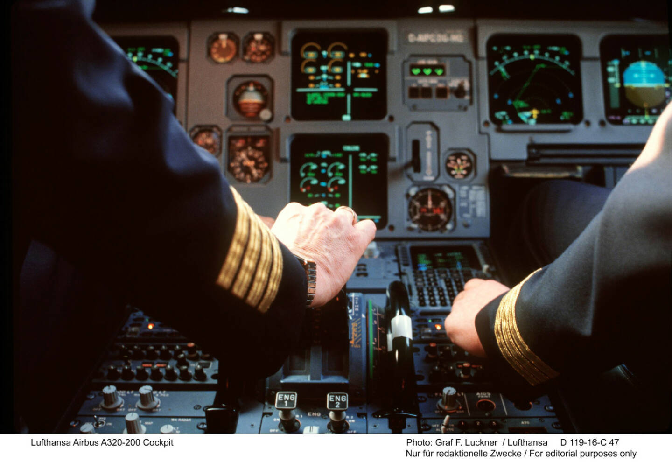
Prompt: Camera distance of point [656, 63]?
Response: 1.238 m.

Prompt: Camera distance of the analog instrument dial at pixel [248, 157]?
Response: 1.216 m.

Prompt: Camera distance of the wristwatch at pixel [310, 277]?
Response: 0.665 m.

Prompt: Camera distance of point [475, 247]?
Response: 1.148 m.

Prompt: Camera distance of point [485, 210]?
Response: 1.189 m.

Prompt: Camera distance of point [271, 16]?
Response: 1.205 m.

